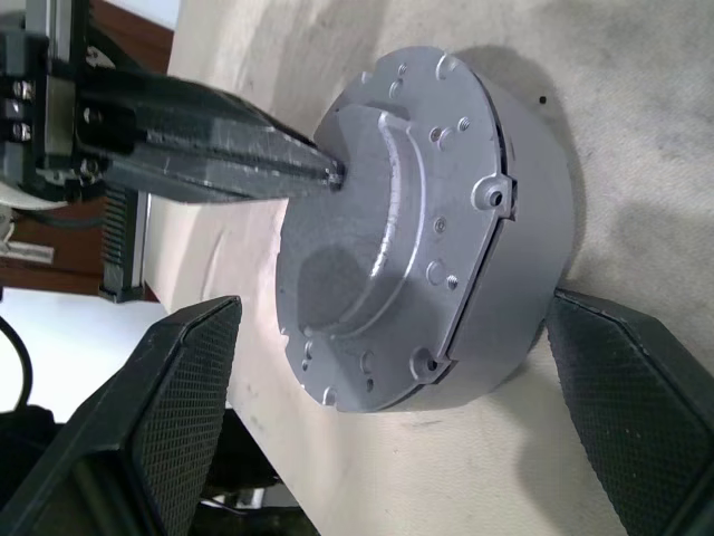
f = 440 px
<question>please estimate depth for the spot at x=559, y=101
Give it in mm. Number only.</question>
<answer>109</answer>
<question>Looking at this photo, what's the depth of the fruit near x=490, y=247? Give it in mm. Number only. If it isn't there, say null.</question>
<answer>null</answer>
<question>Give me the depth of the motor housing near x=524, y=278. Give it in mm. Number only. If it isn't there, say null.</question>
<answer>86</answer>
